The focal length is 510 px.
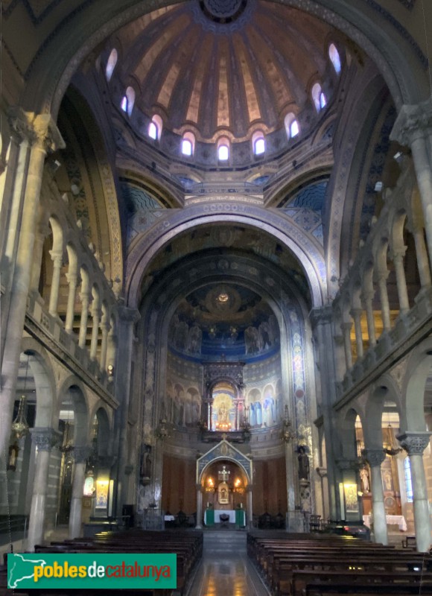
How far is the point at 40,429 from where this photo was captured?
563 inches

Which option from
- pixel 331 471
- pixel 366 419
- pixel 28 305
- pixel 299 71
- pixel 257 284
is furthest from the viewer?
pixel 257 284

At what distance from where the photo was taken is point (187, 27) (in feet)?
90.2

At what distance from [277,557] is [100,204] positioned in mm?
18017

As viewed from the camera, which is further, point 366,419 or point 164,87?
point 164,87

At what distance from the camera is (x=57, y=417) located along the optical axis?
1505 centimetres

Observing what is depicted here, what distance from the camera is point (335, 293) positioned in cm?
2414

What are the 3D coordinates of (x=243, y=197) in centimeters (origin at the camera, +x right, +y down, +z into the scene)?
(146, -524, 2666)

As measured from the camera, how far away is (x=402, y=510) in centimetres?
2738

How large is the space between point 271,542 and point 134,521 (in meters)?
13.5

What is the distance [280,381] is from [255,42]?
19899mm

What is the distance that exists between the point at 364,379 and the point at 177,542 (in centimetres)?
885

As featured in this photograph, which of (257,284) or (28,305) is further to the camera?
(257,284)

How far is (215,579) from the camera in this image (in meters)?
12.3

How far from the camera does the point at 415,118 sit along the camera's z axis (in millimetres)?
12594

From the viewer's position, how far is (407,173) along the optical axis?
14.3 m

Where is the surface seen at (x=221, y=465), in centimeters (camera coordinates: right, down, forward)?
(36, 1078, 3284)

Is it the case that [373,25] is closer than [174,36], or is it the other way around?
[373,25]

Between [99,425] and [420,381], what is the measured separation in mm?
13846

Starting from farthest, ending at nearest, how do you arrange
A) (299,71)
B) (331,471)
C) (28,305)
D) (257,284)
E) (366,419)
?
(257,284) → (299,71) → (331,471) → (366,419) → (28,305)

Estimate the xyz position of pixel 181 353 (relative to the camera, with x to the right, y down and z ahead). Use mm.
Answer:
(-2320, 3718, 34125)

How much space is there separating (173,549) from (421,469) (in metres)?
7.28

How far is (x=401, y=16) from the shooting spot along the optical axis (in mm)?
13836
